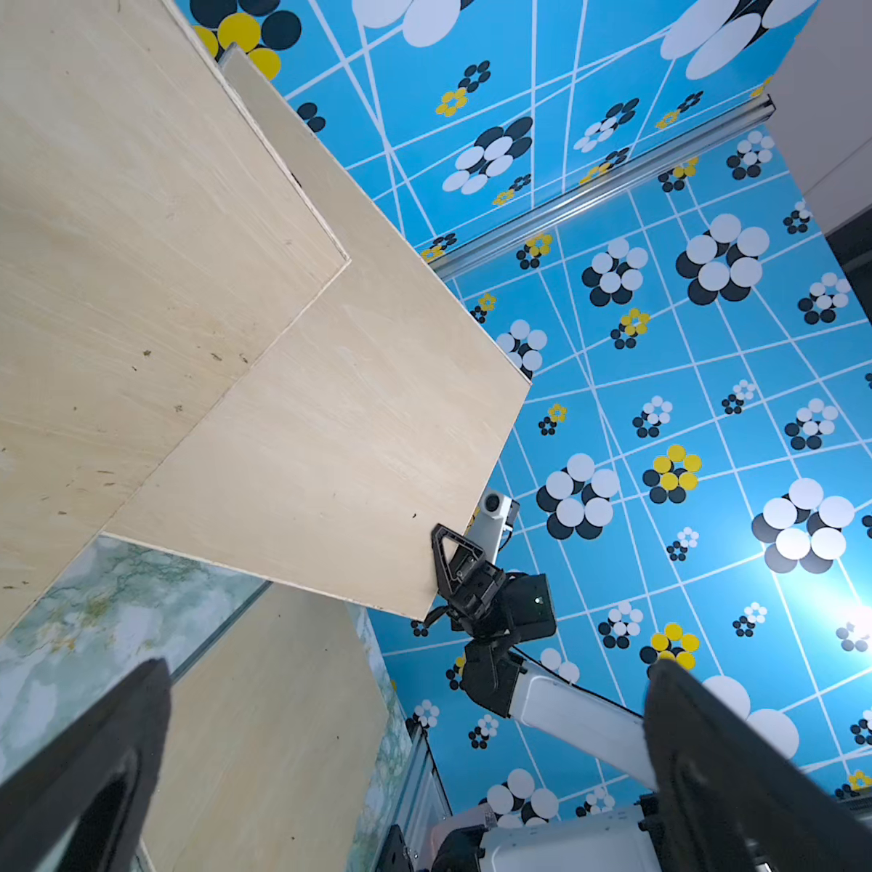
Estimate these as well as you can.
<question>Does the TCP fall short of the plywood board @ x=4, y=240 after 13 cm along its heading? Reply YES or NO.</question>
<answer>NO</answer>
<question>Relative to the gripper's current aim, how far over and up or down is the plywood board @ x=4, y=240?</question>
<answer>left: 12.8 cm and up: 6.3 cm</answer>
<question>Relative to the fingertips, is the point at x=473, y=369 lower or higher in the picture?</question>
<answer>higher</answer>
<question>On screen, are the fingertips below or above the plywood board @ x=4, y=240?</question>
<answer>below</answer>
